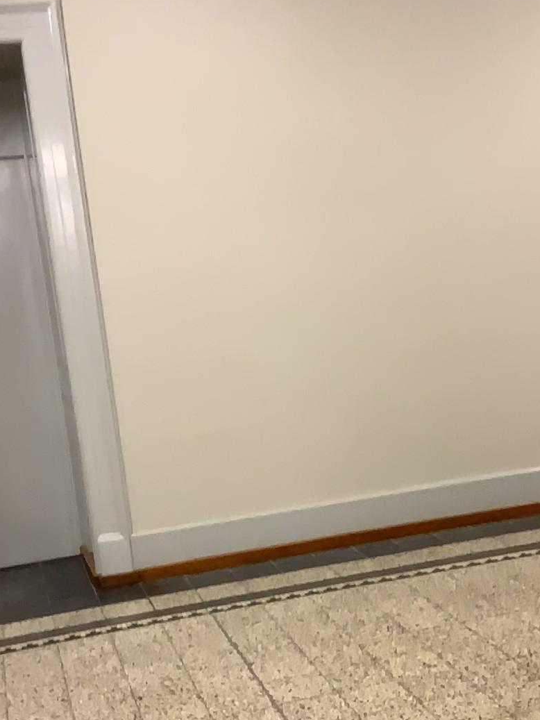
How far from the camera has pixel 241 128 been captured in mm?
4995

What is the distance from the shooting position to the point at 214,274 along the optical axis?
4998 mm

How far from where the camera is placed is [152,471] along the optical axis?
495 cm

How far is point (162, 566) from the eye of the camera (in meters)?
4.90

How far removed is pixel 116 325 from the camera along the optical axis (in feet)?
15.9

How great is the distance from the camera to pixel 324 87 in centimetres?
508

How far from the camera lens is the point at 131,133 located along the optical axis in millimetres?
4870

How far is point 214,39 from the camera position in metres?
4.94

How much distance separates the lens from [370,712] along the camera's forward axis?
10.5 ft
